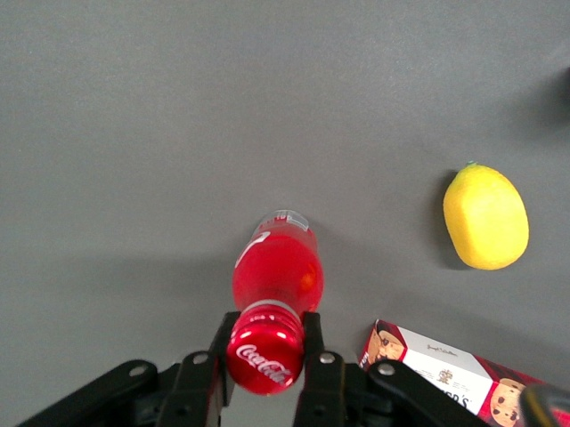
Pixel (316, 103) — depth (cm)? 28.4cm
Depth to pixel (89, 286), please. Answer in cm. 31.5cm
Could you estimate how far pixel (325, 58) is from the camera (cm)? 27.9cm
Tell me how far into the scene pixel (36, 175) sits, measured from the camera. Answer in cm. 30.2cm
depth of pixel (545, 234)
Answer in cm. 29.3cm
